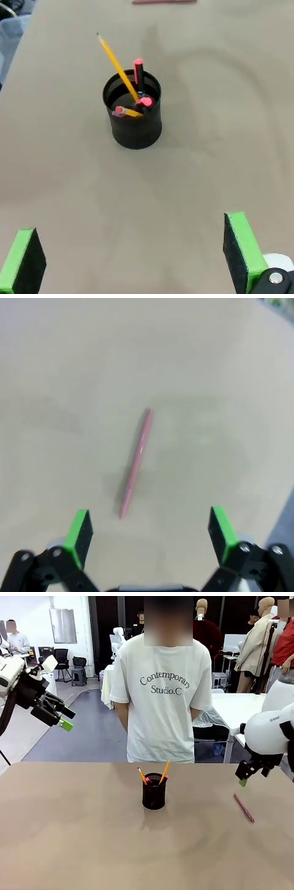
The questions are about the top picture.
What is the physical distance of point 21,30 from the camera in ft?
5.99

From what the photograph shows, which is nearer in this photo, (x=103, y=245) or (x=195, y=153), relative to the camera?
(x=103, y=245)

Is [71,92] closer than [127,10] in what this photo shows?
Yes

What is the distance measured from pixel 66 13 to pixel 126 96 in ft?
1.02

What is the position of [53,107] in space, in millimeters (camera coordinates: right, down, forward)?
(-164, -69, 575)

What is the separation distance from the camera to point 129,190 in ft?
1.66

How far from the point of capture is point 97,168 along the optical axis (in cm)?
52.3

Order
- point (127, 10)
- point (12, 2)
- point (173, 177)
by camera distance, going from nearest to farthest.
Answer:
point (173, 177) → point (127, 10) → point (12, 2)

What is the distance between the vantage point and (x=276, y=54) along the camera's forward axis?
0.61 m

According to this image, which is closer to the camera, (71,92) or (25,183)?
(25,183)

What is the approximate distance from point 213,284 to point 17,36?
73.76 inches

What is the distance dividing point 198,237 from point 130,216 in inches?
4.06

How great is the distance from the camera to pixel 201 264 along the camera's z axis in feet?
1.48

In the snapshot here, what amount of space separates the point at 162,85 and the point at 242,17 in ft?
0.81

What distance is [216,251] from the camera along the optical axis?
18.04 inches

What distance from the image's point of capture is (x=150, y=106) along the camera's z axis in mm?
439

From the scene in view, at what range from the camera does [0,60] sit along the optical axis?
1.77m

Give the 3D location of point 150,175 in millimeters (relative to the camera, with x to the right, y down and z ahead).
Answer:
(5, 43, 514)

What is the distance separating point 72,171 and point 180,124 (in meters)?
0.19

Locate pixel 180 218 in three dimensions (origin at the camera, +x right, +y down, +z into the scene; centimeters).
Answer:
(5.0, 10.5, 48.2)

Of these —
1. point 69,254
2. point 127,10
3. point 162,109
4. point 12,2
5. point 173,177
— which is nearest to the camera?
point 69,254

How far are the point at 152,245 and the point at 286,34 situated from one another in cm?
49.3

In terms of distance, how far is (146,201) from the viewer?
1.628 feet
